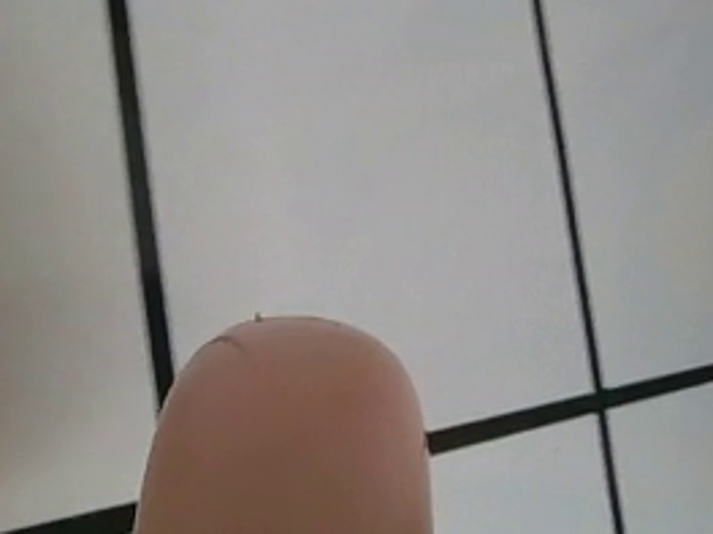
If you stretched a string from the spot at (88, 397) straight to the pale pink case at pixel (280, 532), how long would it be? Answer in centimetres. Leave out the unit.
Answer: 7.5
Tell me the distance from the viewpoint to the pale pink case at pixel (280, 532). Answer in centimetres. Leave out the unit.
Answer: 6.5
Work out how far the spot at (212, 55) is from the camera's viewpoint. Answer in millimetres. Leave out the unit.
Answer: 156
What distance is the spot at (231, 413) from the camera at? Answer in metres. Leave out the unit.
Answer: 0.070
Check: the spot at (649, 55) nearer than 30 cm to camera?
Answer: Yes
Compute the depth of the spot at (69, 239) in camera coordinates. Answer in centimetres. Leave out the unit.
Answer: 13.5
